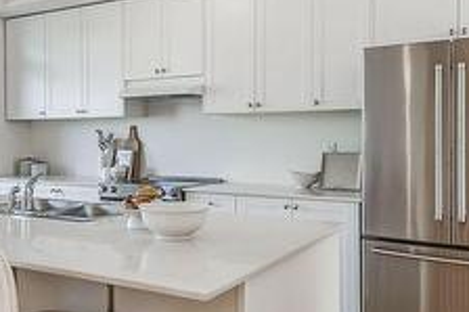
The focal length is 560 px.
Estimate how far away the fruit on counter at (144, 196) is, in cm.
221.7
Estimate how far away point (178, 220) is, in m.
1.91
